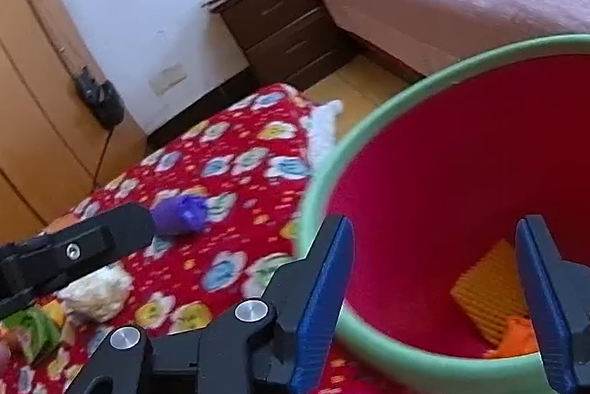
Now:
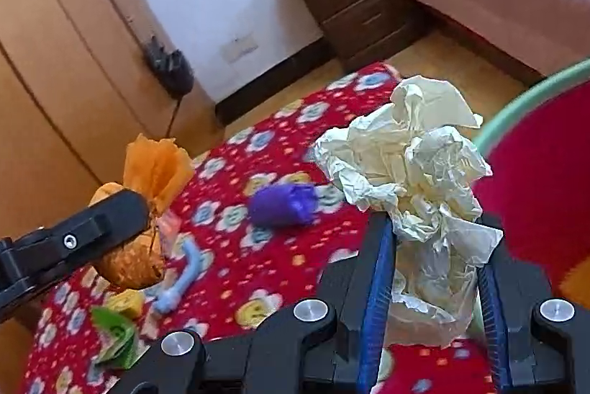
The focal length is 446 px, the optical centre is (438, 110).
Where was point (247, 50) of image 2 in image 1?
[176, 80]
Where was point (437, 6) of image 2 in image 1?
[357, 32]
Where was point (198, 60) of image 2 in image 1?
[127, 90]
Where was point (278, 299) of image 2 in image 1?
[171, 300]
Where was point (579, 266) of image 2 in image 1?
[473, 270]
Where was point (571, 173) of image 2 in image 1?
[446, 178]
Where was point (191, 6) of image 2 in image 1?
[122, 37]
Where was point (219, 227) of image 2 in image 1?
hidden
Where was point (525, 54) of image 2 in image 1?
hidden
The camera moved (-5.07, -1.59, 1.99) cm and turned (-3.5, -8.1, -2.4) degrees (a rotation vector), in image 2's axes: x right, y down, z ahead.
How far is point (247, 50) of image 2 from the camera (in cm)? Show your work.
In image 1: (176, 80)
Lens distortion: too large to triangulate
Estimated depth ≈ 195.4 cm
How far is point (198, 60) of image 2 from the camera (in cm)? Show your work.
In image 1: (127, 90)
Lens distortion: too large to triangulate
Estimated depth ≈ 187.7 cm
